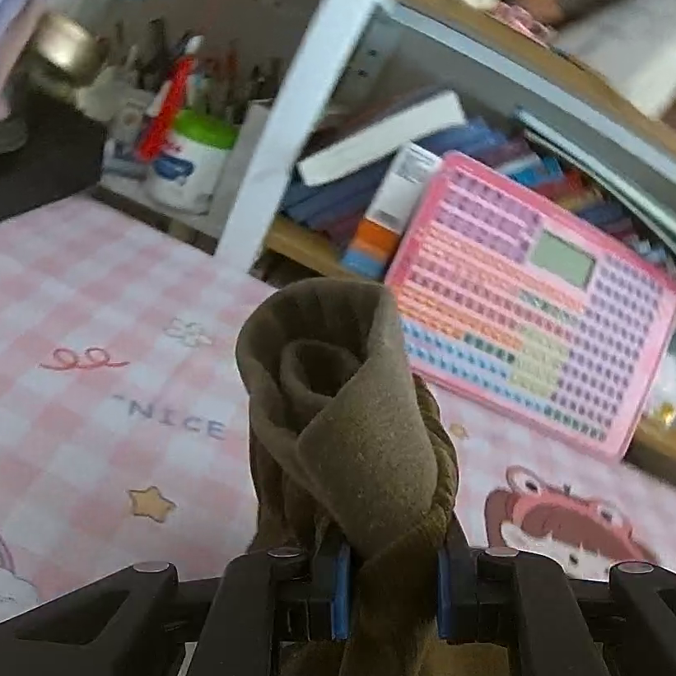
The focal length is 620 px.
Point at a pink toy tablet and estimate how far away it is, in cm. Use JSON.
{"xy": [528, 311], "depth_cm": 60.1}
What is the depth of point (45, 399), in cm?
32.3
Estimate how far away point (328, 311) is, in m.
0.147
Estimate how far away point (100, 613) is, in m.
0.079
